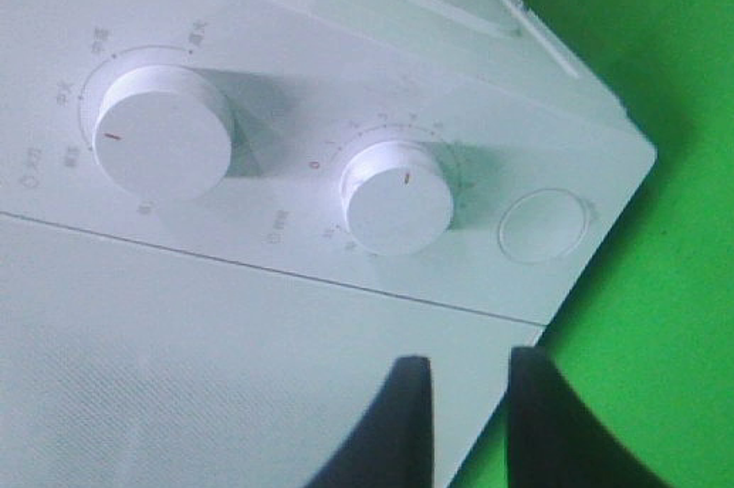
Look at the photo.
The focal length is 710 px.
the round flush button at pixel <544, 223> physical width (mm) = 34
